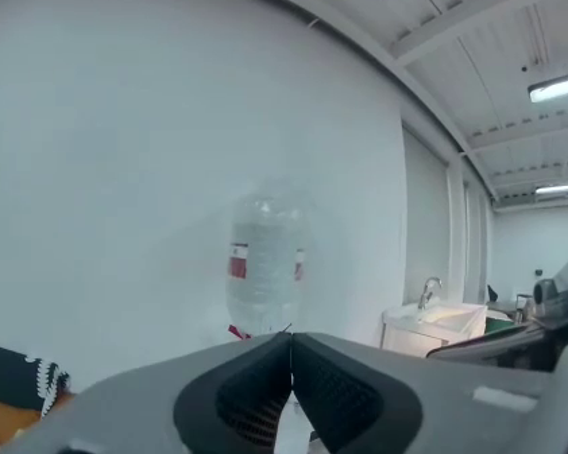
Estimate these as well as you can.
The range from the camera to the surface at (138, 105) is 639 millimeters.
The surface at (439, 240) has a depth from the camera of 2093 millimeters.
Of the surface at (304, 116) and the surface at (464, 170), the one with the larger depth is the surface at (464, 170).
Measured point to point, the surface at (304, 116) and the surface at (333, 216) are 550 millimeters apart.
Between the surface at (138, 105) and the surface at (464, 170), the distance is 4132 millimeters.
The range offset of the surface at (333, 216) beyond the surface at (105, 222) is 455 millimeters.
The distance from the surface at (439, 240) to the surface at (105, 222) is 2913 millimeters.
